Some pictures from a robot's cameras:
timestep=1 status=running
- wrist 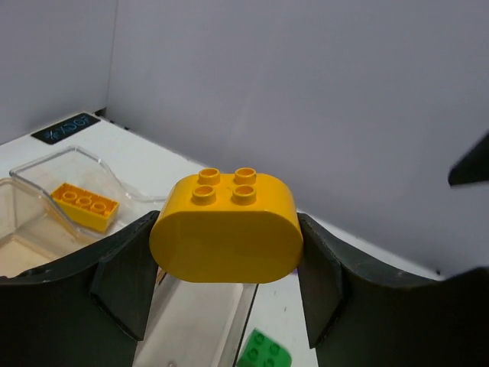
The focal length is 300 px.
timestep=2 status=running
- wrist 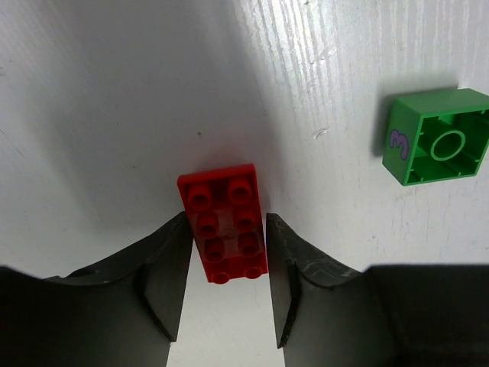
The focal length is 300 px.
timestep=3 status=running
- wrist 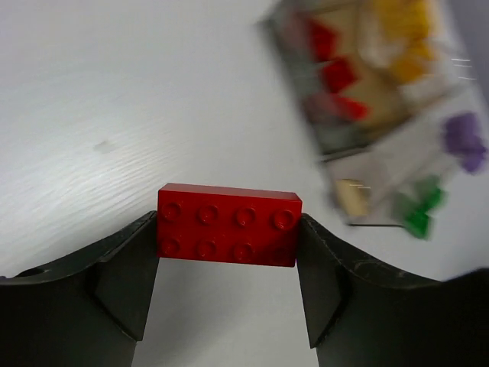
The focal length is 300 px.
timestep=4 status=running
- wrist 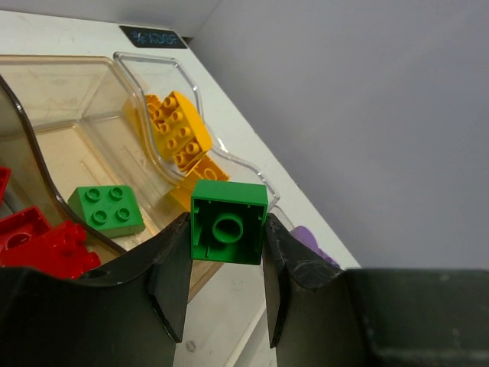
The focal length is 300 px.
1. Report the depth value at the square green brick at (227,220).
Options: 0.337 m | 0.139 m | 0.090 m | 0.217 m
0.139 m
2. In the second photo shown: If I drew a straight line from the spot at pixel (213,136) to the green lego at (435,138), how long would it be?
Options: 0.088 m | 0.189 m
0.088 m
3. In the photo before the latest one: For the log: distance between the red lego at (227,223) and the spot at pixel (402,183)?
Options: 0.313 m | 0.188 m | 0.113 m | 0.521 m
0.313 m
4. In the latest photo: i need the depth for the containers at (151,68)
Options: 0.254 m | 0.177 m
0.254 m
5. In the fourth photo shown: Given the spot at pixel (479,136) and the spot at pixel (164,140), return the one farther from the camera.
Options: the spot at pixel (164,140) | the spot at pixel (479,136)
the spot at pixel (479,136)
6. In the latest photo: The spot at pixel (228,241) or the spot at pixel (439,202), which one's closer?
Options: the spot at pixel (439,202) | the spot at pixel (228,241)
the spot at pixel (228,241)
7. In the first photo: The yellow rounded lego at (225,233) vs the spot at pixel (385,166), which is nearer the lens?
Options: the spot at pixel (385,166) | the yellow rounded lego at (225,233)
the yellow rounded lego at (225,233)
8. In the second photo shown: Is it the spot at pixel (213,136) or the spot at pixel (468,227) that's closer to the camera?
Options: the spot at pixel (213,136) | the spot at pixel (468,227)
the spot at pixel (213,136)
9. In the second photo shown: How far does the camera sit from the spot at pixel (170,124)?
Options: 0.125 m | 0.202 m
0.125 m
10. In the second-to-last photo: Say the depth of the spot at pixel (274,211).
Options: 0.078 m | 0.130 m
0.130 m
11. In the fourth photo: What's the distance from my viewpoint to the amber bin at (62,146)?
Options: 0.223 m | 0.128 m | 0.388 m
0.223 m
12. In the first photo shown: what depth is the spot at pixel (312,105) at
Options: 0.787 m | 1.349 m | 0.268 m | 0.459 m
0.459 m
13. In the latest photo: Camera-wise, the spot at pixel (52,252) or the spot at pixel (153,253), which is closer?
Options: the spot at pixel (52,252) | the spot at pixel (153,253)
the spot at pixel (153,253)
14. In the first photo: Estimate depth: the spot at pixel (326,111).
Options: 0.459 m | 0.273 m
0.459 m
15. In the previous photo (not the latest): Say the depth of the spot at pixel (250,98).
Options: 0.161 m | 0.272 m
0.272 m
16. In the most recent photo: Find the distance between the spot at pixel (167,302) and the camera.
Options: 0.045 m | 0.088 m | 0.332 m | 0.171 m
0.088 m
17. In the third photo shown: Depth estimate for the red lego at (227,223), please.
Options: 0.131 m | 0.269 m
0.131 m
